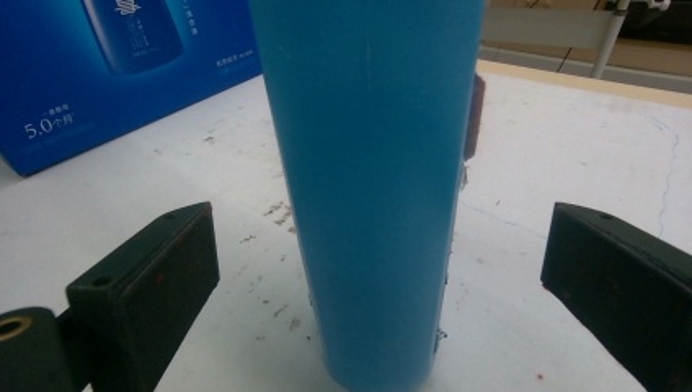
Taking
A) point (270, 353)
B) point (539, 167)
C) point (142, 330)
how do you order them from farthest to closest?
point (539, 167) > point (270, 353) > point (142, 330)

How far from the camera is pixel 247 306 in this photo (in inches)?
7.68

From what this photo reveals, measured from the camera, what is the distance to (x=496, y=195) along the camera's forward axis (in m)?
0.246

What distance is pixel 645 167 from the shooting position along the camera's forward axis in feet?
0.835

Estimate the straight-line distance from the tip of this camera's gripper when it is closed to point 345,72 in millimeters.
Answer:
54

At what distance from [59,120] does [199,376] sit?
0.925 ft

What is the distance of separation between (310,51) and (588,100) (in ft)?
1.200

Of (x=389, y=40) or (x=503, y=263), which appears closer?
(x=389, y=40)

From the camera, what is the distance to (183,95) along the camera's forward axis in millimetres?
394

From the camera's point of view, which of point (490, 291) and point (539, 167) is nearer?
point (490, 291)

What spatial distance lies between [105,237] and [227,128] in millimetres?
154

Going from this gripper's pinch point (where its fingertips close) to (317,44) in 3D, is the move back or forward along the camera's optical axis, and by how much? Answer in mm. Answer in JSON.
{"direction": "back", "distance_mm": 43}

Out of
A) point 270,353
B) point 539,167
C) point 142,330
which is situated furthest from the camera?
point 539,167

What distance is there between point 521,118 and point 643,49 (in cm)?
101.4

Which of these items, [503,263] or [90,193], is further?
[90,193]

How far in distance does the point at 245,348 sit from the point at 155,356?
0.386 feet

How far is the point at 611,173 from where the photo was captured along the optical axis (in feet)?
0.825

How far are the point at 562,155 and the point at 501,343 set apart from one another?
0.578ft

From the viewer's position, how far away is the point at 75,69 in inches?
12.24

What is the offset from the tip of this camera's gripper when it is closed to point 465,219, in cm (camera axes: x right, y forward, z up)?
(7.0, 11.8, -0.6)

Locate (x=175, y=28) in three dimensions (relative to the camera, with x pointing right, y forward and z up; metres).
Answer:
(-0.175, 0.365, 0.175)

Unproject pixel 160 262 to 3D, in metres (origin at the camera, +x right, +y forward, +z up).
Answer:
(-0.036, 0.069, -0.013)

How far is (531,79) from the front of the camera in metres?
0.385

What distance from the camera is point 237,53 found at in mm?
427

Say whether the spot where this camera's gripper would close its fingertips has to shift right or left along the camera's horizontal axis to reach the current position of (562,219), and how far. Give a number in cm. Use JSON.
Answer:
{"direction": "right", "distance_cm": 4.6}

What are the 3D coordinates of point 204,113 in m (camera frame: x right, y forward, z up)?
(-0.153, 0.386, 0.091)

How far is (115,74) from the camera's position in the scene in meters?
0.337
